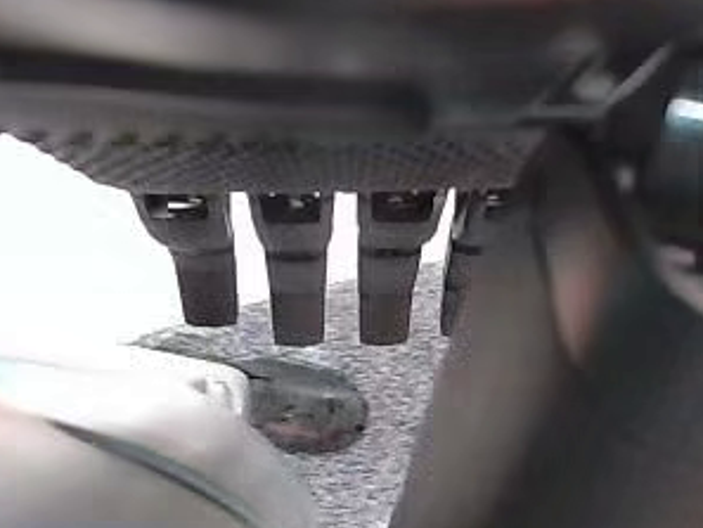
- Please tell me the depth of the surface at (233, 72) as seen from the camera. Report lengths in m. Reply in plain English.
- The depth of the surface at (233, 72) is 0.060 metres.
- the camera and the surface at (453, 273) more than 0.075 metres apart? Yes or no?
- Yes.
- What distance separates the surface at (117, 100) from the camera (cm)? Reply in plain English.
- The surface at (117, 100) has a depth from the camera of 6.5 centimetres.
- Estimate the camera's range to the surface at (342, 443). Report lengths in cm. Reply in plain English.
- Measured from the camera, the surface at (342, 443) is 53.7 centimetres away.
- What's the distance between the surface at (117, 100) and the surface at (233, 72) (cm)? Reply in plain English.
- The surface at (117, 100) and the surface at (233, 72) are 1.2 centimetres apart.
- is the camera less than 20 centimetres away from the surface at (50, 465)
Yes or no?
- Yes.
